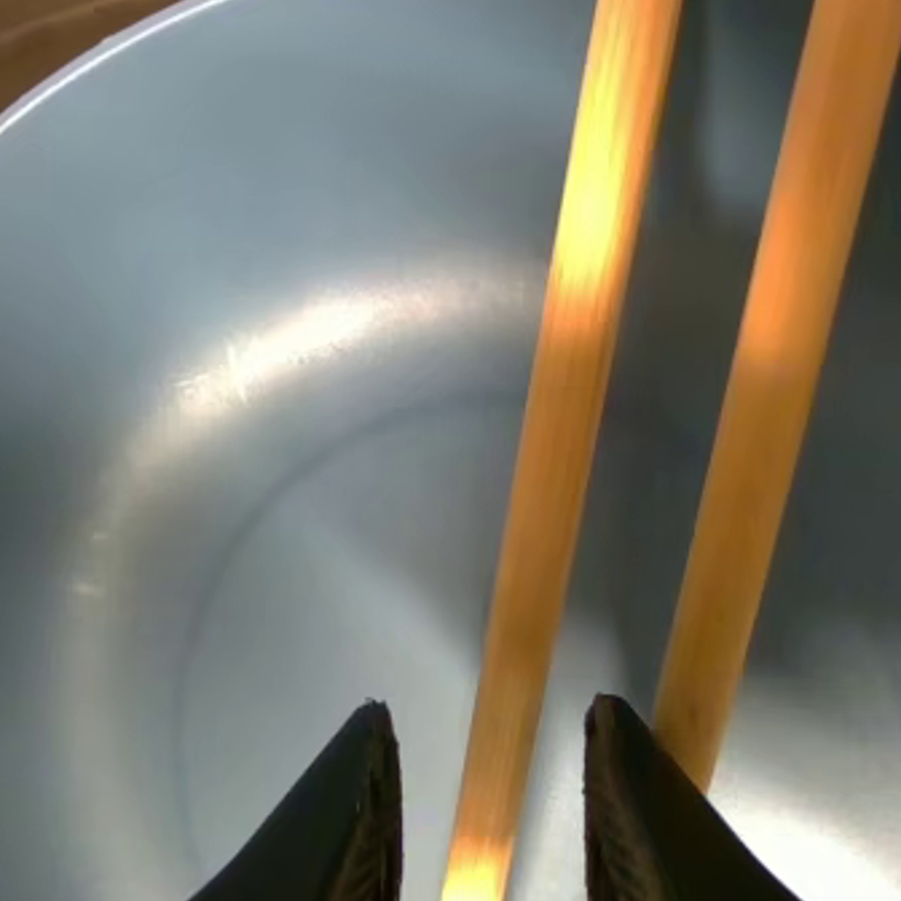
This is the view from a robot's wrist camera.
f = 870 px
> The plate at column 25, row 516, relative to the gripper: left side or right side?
Left.
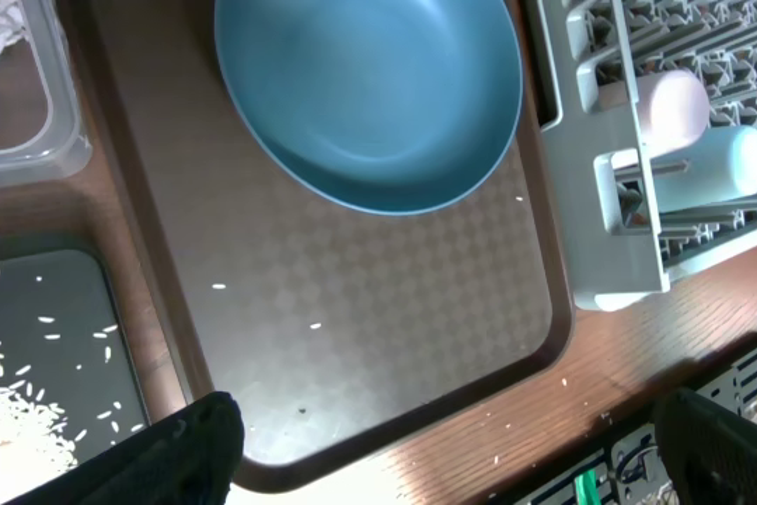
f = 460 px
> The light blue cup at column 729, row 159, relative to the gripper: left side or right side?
Right.
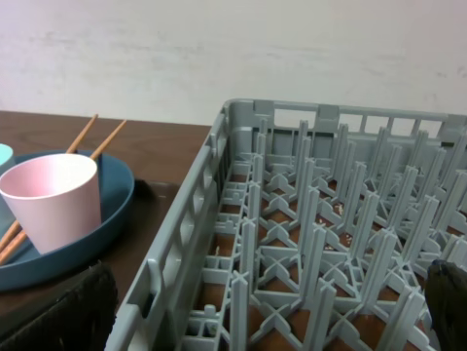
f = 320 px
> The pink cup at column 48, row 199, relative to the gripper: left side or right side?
Left.
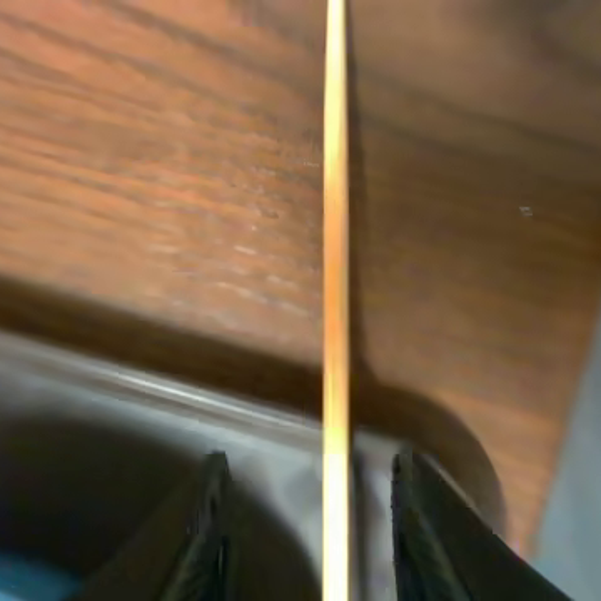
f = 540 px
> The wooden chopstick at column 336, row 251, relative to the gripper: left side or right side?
Right.
